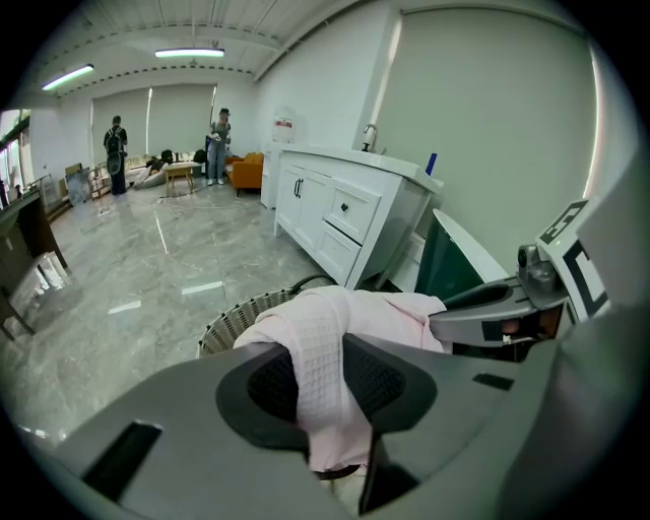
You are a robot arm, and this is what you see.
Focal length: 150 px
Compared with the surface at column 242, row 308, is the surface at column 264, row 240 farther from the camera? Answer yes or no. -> Yes.
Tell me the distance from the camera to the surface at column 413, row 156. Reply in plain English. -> Roughly 88.0cm from the viewpoint.
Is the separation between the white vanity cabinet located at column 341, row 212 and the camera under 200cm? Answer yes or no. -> Yes.
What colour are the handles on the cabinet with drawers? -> The handles are black.
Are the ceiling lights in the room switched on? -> Yes, they're lit
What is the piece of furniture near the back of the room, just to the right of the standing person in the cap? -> An orange armchair
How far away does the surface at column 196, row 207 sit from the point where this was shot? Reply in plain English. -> Depth: 163.3cm.
